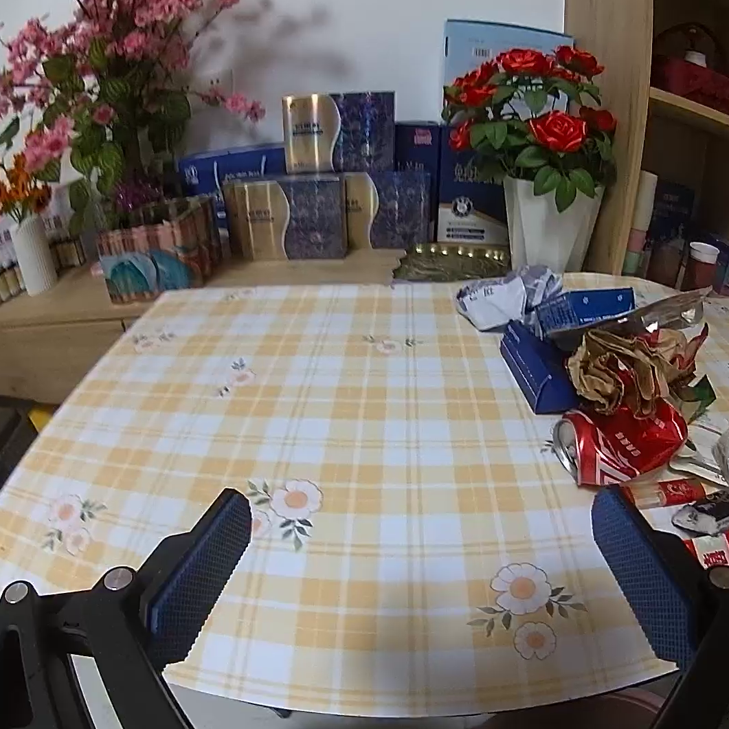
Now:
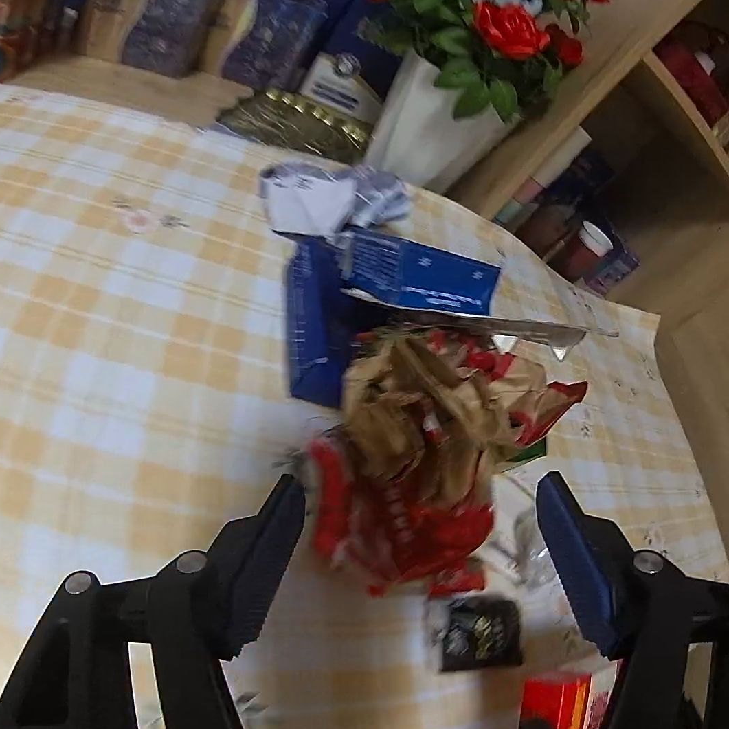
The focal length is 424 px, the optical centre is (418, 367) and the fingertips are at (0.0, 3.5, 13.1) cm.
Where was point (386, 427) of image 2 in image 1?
[599, 382]
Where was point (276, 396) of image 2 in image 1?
[527, 416]
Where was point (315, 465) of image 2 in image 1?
[569, 425]
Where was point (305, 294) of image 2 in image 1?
[520, 352]
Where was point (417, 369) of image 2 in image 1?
[603, 344]
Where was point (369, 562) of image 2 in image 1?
[617, 465]
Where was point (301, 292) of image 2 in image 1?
[517, 352]
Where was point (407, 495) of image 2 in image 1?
[625, 418]
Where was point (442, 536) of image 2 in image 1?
[656, 439]
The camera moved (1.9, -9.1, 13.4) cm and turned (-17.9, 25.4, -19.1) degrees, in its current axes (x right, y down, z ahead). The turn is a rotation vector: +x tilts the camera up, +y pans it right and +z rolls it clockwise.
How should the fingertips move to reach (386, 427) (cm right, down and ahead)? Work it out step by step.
Match in image 1: (599, 382)
Lens distortion: small
With the camera's turn undone = (599, 382) rotated by (17.9, -25.4, 19.1) degrees = (413, 277)
Disparity in y = 277 - 427 = -150 px
Pixels from centre = 277 - 367 = -90 px
Depth = (focal length × move down - pixels from centre × move ahead) / disparity = (424 × (-9.1) - (-90) × 13.4) / (-150) = (-3858.4 - (-1206)) / (-150) = -2652.4 / (-150) = 17.7 cm
Right of the camera = (x - centre x) × depth / focal length = (386 - 418) × 17.7 / 424 = -1.3 cm
Down from the camera = (y - centre y) × depth / focal length = (427 - 367) × 17.7 / 424 = 2.5 cm
From the fingertips = (right, down, depth) - fingertips = (-1.3, 2.5, 17.7) - (0.0, 3.5, 13.1) = (-1.3, -1.0, 4.6) cm
Between the fingers? no
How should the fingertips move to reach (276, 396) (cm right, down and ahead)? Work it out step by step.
Match in image 1: (527, 416)
Lens distortion: small
With the camera's turn undone = (527, 416) rotated by (17.9, -25.4, 19.1) degrees = (338, 284)
Disparity in y = 284 - 396 = -112 px
Pixels from centre = 284 - 367 = -83 px
Depth = (focal length × move down - pixels from centre × move ahead) / disparity = (424 × (-9.1) - (-83) × 13.4) / (-112) = (-3858.4 - (-1112.2)) / (-112) = -2746.2 / (-112) = 24.5 cm
Right of the camera ≈ -8.6 cm
Down from the camera ≈ 1.7 cm
From the fingertips = (right, down, depth) - fingertips = (-8.6, 1.7, 24.5) - (0.0, 3.5, 13.1) = (-8.6, -1.8, 11.4) cm
Between the fingers? no
